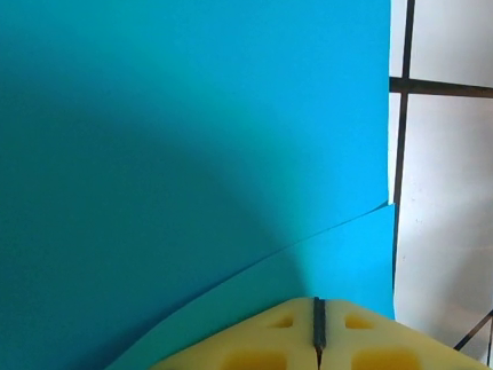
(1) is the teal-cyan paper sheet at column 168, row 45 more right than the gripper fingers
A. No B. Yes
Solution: A
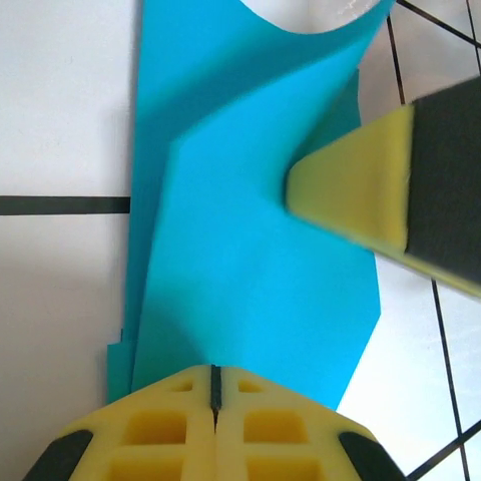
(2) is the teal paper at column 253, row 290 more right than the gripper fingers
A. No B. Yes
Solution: B
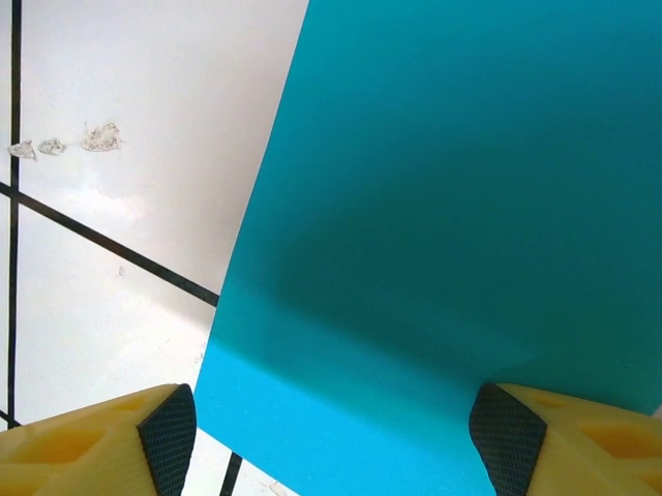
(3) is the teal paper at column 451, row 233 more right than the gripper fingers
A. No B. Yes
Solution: B
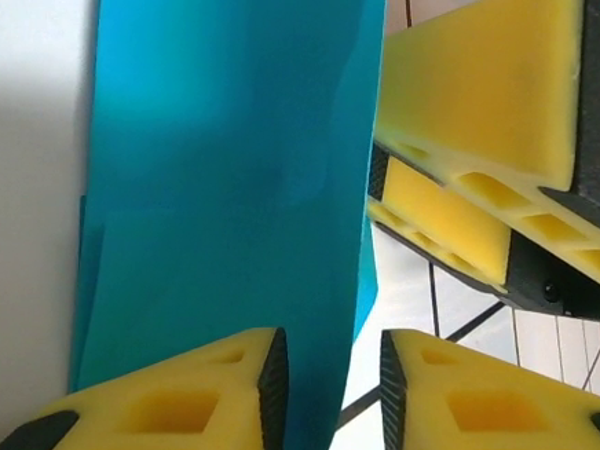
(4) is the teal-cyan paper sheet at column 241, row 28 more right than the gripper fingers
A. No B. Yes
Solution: A
